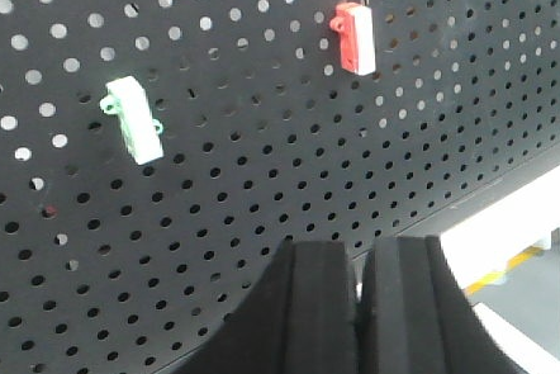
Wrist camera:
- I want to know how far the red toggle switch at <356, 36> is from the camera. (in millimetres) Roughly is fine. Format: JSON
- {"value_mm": 339}
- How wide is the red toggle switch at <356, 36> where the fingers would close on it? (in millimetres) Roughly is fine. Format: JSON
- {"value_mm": 20}
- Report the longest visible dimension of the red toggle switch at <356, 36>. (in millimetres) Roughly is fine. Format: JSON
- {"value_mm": 40}
